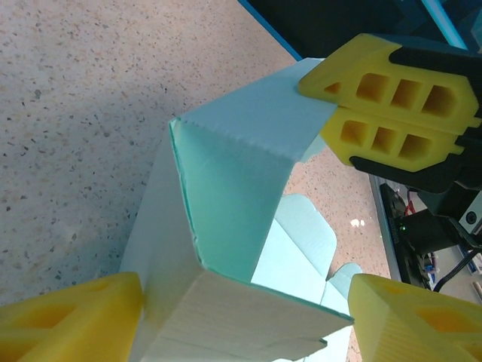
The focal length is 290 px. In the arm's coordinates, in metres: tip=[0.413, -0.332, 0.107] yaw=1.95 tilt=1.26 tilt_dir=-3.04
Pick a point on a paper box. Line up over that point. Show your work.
Paper box: at (226, 204)
Spot straight below the gripper: (129, 334)
Gap right in the image ≈ -0.021 m (measured in the arm's xy plane; from this camera angle, the point appears right of the landing spot)
Gap up in the image ≈ 0.014 m
Image right, in the arm's axes = (cos(yaw), sin(yaw)) = (cos(1.95), sin(1.95)) = (-0.370, 0.929)
Image up, in the arm's axes = (-sin(yaw), cos(yaw)) = (-0.929, -0.370)
Move = gap right · image right + gap up · image up = -0.021 · (-0.370, 0.929) + 0.014 · (-0.929, -0.370) = (-0.005, -0.025) m
Target = tip + move = (0.413, -0.332) + (-0.005, -0.025) = (0.408, -0.357) m
Length of the move = √((-0.005)² + (-0.025)²) = 0.025 m
Lined up before the move (within 0.02 m)? 0.025 ≥ 0.02, so no
